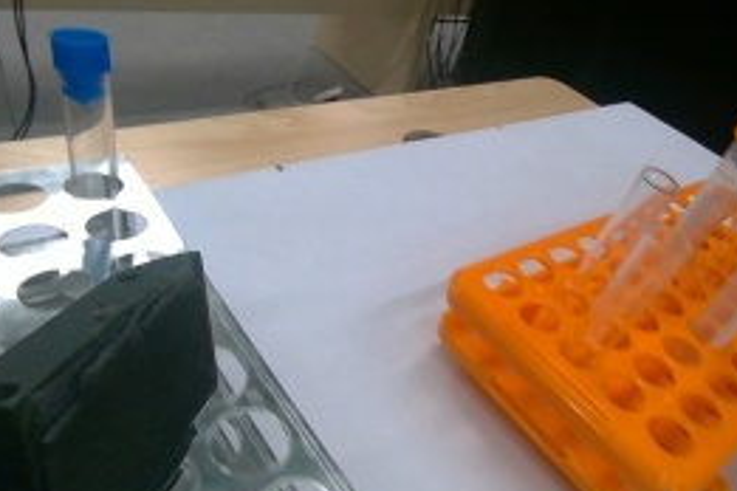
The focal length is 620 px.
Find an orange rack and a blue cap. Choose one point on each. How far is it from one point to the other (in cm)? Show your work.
Orange rack: at (642, 410), depth ≈ 22.5 cm
Blue cap: at (77, 43), depth ≈ 18.4 cm
Difference across the image ≈ 21.9 cm
Depth difference = 22.5 - 18.4 = 4.1 cm
Straight-line distance = sqrt(difference across the image^2 + depth difference^2) = sqrt(21.9^2 + 4.1^2) = 22.3 cm
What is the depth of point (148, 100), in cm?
173.9
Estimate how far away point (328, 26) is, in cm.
212.1
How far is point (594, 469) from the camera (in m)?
0.233
